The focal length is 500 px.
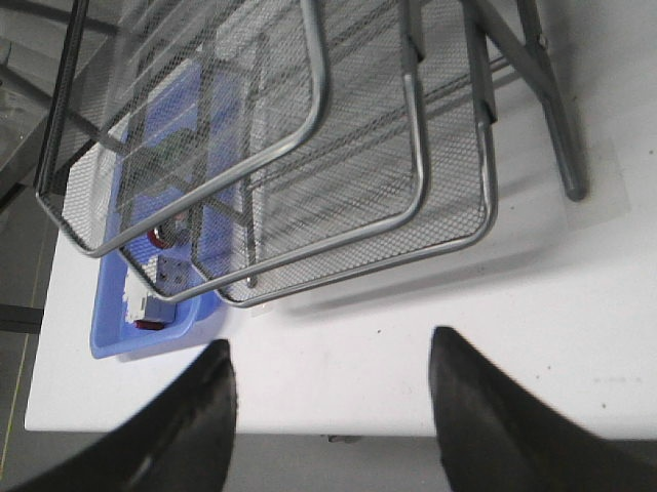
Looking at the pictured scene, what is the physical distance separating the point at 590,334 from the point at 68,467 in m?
0.245

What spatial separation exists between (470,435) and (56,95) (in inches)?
14.55

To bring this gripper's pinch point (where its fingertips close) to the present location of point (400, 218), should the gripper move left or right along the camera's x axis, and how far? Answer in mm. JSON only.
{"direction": "right", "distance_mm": 30}

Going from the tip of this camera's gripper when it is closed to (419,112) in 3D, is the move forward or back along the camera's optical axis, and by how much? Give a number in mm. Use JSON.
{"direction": "forward", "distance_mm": 91}

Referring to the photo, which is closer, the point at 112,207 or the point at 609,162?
the point at 609,162

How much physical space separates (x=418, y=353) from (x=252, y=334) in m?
0.179

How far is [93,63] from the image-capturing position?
38.3 centimetres

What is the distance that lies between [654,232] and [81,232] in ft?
1.073

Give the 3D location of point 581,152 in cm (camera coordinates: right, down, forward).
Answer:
(13.8, -4.4, 27.5)

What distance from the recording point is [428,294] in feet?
1.060

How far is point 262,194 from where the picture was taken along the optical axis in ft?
1.560

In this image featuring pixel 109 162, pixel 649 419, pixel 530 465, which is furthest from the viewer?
pixel 109 162

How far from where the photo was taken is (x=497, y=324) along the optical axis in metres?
0.285

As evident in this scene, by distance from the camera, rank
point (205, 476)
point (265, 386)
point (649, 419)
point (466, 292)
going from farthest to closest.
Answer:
point (265, 386), point (466, 292), point (649, 419), point (205, 476)

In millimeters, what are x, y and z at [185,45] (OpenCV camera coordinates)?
(-87, -117, 316)

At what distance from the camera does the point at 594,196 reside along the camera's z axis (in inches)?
10.41

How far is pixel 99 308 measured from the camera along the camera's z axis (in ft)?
2.104

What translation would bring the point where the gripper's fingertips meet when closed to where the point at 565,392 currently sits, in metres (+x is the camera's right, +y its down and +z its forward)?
(0.115, 0.046, 0.135)

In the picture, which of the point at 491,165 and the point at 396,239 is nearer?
the point at 491,165

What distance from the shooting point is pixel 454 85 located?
1.089 ft

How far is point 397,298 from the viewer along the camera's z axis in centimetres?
34.1

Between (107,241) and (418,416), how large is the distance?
0.710 feet

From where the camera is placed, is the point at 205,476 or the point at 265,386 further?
the point at 265,386

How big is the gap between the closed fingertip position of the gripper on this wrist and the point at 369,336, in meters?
0.239

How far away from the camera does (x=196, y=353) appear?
0.499 m

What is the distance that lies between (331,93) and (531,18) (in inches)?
7.20

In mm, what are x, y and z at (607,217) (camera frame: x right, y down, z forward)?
(142, -8, 257)
